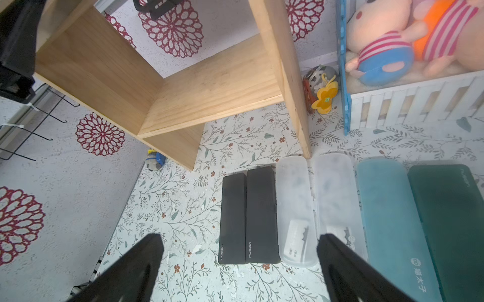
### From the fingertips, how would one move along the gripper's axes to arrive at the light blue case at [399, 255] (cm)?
Right: 25.2 cm, then down: 17.6 cm, then forward: 10.9 cm.

